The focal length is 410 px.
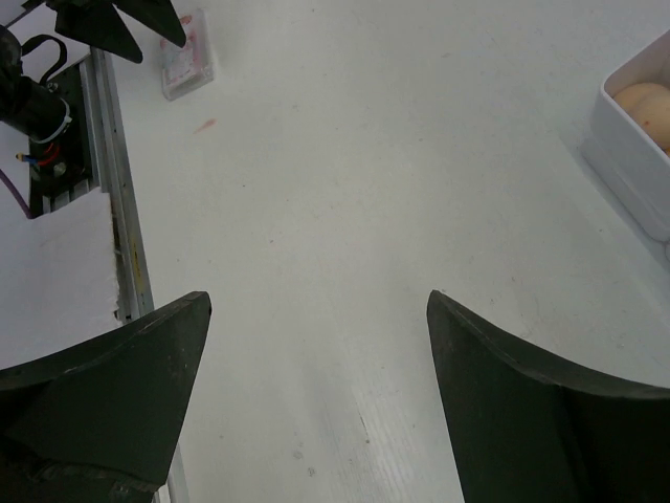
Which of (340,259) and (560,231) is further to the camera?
(340,259)

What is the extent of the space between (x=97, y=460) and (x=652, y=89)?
0.320 m

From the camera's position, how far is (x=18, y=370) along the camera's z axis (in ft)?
0.259

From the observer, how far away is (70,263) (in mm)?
450

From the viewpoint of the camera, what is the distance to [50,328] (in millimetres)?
429

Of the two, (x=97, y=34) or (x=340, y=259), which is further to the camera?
(x=97, y=34)

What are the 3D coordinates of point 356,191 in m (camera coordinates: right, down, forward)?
(0.018, -0.058, 0.360)

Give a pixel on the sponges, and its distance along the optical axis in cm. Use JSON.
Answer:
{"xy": [644, 100], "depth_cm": 23.8}

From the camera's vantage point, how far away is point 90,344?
0.311 ft

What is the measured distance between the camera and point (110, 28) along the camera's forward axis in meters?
0.428

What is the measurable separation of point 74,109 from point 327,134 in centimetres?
37.2

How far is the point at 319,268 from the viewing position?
34.8 cm

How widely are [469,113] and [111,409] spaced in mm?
343

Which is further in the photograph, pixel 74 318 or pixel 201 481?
pixel 74 318

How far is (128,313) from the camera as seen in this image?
40.5cm

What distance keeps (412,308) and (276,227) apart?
0.475 feet

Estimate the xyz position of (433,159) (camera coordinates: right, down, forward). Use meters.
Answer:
(0.083, -0.082, 0.344)

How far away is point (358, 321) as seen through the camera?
1.057ft
